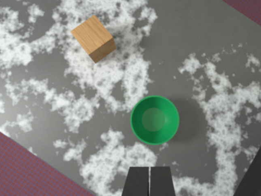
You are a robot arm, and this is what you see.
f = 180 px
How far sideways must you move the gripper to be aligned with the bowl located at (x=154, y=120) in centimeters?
0.4 centimetres right.

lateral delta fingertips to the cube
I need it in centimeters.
10.7 centimetres left.

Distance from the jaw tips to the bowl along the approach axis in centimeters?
~29.2 centimetres.

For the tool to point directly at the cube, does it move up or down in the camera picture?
Up.

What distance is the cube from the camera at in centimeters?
~33.8 centimetres.

